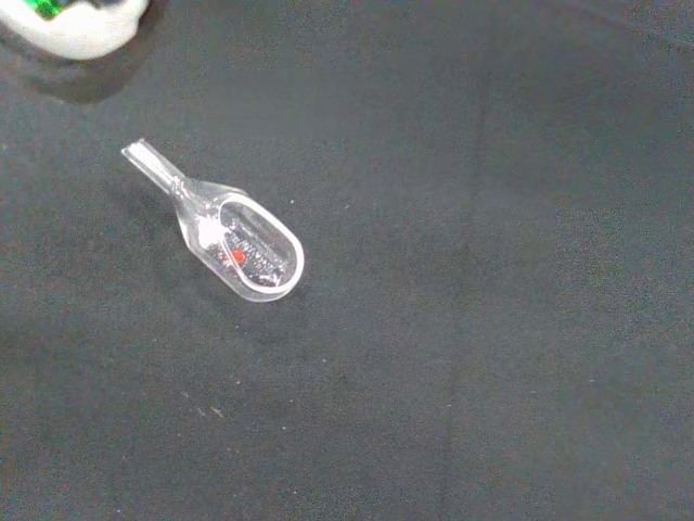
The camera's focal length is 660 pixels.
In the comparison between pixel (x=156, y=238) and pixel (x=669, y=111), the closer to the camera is pixel (x=156, y=238).
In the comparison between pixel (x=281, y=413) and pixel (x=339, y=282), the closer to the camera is pixel (x=281, y=413).
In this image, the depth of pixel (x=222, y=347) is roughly 28.4 centimetres.
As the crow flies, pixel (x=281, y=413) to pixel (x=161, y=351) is 5.6 centimetres.
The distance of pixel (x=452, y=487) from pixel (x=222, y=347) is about 11.2 centimetres.
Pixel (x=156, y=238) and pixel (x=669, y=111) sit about 35.2 centimetres from each other.
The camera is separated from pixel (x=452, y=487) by 27.5 centimetres.
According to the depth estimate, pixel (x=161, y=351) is 27.7 centimetres from the camera.
